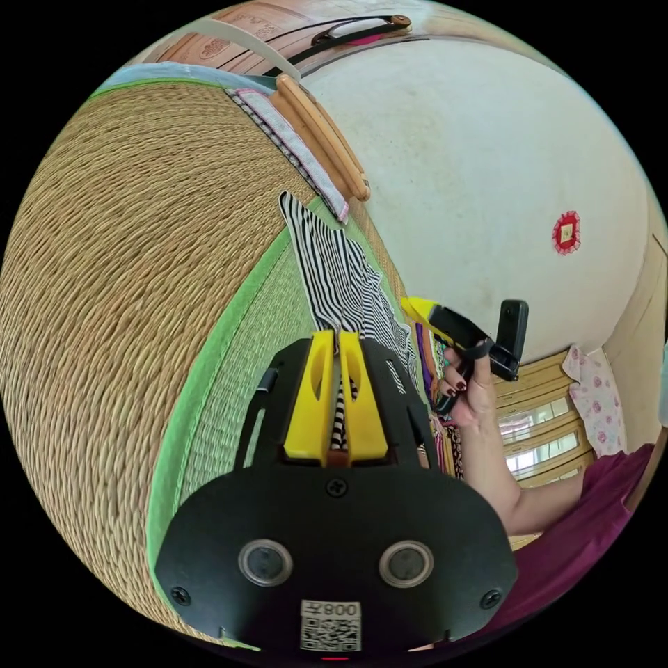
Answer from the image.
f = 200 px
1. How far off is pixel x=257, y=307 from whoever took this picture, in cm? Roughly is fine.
17 centimetres
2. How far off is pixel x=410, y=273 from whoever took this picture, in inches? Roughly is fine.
45 inches
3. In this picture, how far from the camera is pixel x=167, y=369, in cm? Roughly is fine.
9 centimetres
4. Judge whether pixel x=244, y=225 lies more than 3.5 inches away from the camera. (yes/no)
yes
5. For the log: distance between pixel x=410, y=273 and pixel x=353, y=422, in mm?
1245 millimetres
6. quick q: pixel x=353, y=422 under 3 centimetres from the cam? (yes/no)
no
